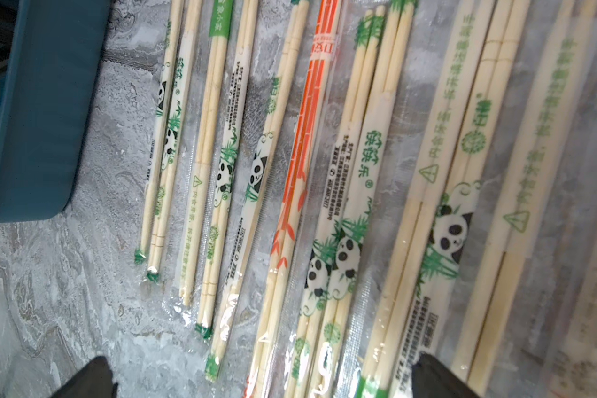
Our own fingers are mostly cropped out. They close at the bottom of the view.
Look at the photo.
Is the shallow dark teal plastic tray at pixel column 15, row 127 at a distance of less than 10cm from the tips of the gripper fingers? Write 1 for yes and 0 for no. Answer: 0
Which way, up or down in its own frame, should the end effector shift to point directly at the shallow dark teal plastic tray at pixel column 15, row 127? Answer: up
